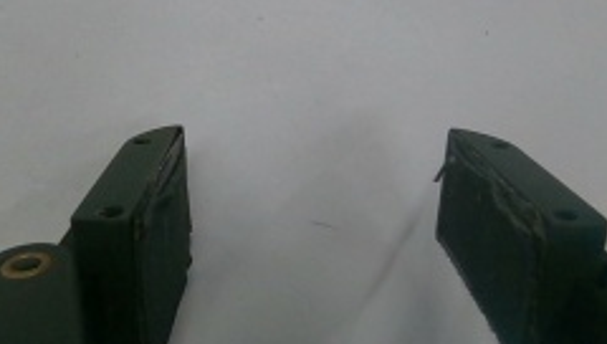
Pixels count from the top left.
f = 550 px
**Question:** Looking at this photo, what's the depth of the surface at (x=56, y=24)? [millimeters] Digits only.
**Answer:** 114

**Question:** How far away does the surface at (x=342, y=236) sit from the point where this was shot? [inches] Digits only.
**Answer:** 5

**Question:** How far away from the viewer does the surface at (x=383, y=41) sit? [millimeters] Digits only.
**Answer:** 131

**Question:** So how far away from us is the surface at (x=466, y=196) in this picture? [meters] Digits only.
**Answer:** 0.09

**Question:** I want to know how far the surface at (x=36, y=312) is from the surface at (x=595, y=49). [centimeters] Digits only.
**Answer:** 14

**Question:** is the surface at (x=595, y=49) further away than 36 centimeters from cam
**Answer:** No.

